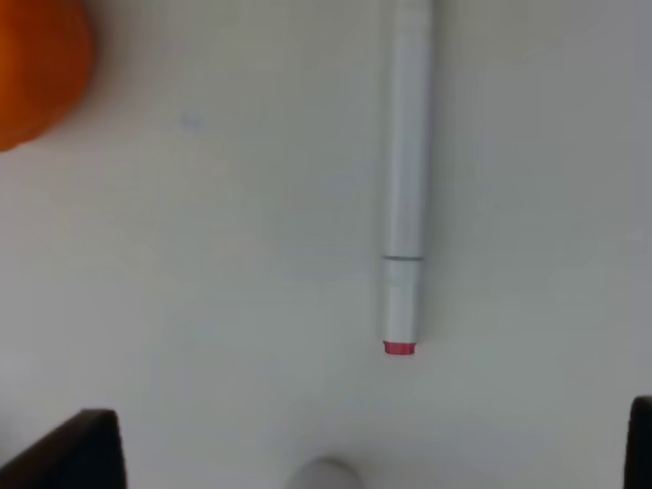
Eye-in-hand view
Pushing a blind up over this picture from the bottom, which disappears first: the orange @ (33, 66) or the pen @ (406, 177)?
a) the orange
b) the pen
b) the pen

Which is horizontally closer to the left edge of the image, the pen @ (406, 177) or the orange @ (33, 66)?
a) the pen
b) the orange
b) the orange

If the gripper moves right in the camera's view, relative to the orange @ (33, 66) is it heading toward it or away from it?
a) away from it
b) toward it
a) away from it

